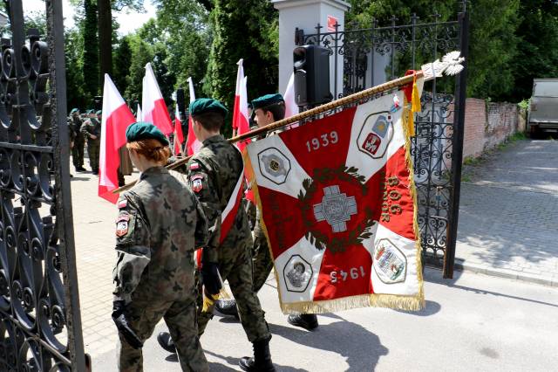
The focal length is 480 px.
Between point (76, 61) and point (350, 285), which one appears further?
point (76, 61)

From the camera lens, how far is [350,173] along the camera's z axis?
370cm

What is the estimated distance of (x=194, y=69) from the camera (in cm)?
3070

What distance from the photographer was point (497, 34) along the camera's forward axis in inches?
666

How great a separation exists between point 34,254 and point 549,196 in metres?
11.7

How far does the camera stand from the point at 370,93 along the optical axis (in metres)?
3.39

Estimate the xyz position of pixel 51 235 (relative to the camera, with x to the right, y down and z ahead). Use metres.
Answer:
(-1.06, 0.23, 2.22)

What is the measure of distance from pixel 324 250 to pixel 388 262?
0.51 m

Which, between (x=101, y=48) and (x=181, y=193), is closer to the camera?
(x=181, y=193)

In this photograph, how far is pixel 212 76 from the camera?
51.7 ft

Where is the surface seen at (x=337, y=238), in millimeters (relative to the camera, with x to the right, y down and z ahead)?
(458, 411, 3730)

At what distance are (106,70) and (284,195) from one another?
57.9ft

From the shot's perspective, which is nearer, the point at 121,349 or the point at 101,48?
the point at 121,349

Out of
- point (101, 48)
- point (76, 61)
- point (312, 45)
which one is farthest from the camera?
point (76, 61)

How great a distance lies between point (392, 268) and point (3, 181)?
8.43ft

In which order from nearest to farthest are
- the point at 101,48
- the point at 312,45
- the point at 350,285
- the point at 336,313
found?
1. the point at 350,285
2. the point at 336,313
3. the point at 312,45
4. the point at 101,48

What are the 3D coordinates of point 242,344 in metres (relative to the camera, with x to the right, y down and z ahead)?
(-0.32, 1.42, 4.29)

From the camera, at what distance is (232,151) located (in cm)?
359

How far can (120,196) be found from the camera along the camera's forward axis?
8.89ft

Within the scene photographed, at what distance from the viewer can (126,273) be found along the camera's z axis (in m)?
2.57

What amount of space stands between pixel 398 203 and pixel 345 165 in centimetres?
50

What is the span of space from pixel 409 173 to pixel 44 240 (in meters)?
2.44

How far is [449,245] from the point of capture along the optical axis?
5.93 metres
